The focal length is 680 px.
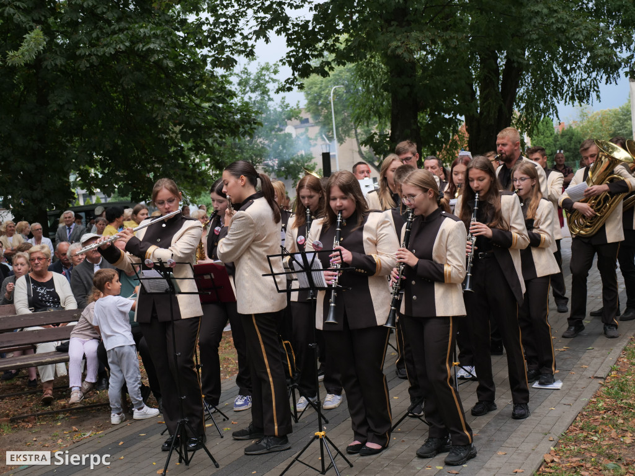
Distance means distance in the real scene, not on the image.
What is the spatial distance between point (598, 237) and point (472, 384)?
2618 mm

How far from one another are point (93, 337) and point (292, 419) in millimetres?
2600

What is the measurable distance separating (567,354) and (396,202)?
2573mm

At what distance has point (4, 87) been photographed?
1409 cm

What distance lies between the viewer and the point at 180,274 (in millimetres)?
5711

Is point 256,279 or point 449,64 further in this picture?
point 449,64

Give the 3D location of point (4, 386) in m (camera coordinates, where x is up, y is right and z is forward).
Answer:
(-1.96, -4.14, 8.99)

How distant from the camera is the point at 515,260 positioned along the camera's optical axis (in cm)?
582

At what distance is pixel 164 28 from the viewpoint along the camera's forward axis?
13992 millimetres

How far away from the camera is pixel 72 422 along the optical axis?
7348 millimetres

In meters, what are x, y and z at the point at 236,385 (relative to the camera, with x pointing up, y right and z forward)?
(-1.77, -0.97, 8.18)

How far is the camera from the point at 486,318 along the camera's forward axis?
19.4 feet

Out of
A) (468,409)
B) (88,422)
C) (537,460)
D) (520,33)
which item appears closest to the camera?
(537,460)

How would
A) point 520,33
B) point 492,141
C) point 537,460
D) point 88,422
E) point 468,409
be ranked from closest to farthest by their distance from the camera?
point 537,460, point 468,409, point 88,422, point 520,33, point 492,141

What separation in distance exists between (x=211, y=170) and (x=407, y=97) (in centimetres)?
673

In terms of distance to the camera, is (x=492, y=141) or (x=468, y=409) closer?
(x=468, y=409)

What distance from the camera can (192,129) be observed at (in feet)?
50.3

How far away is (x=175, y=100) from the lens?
580 inches

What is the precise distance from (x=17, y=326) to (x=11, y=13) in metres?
7.28

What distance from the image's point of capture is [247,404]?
706 cm

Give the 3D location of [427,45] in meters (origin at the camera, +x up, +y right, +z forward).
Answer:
(3.44, 1.97, 12.19)

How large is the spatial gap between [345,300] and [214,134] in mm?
11819
